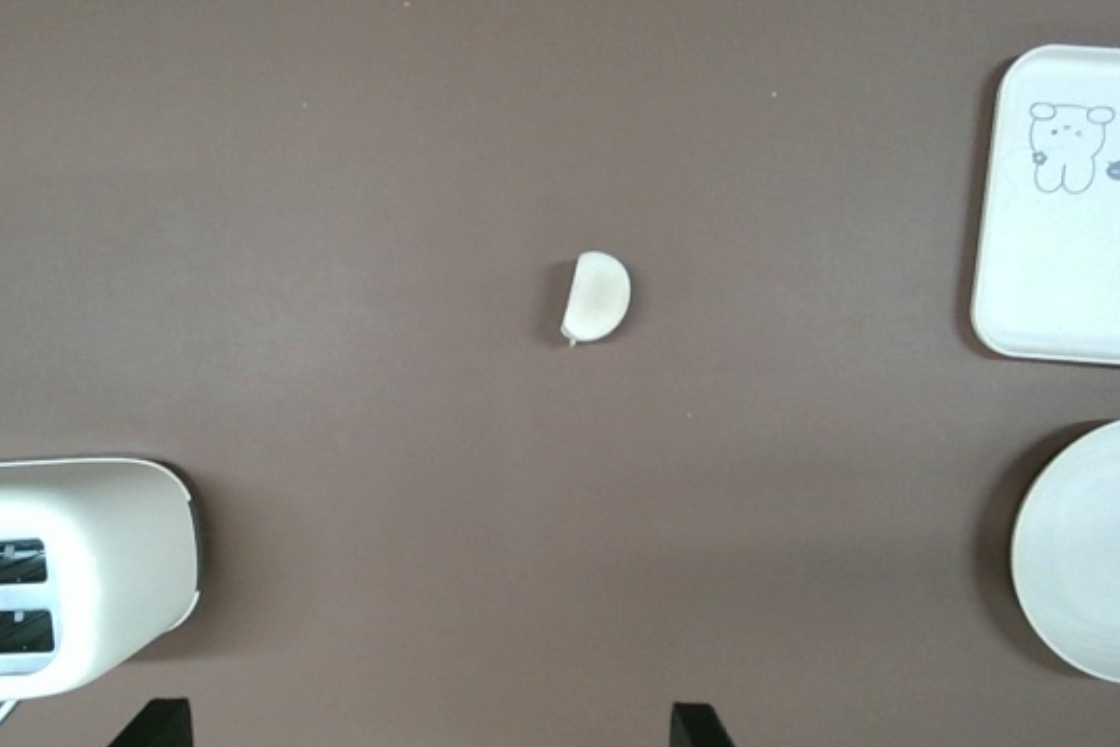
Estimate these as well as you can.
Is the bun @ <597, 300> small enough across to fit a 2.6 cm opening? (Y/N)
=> N.
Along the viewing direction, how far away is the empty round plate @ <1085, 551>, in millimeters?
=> It's about 605 mm away.
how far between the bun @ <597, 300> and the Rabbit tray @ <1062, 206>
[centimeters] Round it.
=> The distance is about 35 cm.
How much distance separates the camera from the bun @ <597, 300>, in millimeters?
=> 579 mm from the camera.
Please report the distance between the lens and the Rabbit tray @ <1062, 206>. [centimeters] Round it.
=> It's about 59 cm away.
